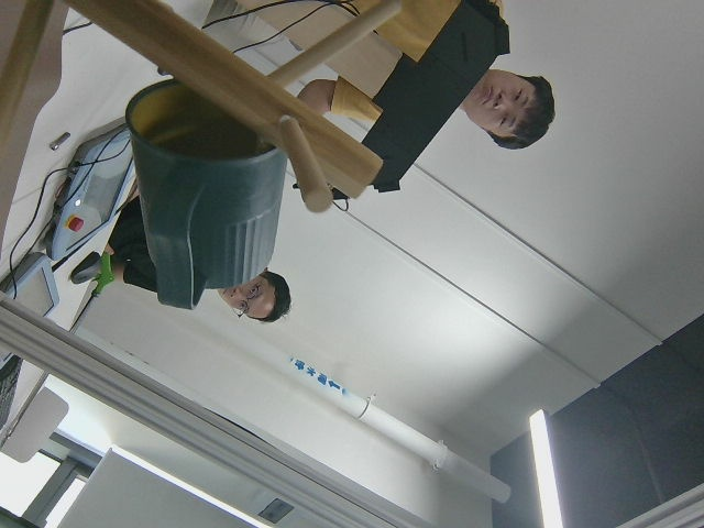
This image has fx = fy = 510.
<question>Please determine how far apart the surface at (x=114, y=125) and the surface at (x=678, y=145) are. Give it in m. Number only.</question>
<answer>2.31</answer>
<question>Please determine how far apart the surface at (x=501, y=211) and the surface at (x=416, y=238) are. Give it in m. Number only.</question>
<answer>0.45</answer>
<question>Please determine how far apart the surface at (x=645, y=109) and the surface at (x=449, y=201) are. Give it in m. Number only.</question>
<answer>0.93</answer>
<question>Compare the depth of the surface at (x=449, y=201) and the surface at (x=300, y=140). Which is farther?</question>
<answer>surface at (x=449, y=201)</answer>
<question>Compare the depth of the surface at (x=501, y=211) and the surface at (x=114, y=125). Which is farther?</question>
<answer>surface at (x=501, y=211)</answer>
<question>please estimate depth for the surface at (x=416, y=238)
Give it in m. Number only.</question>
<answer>2.72</answer>
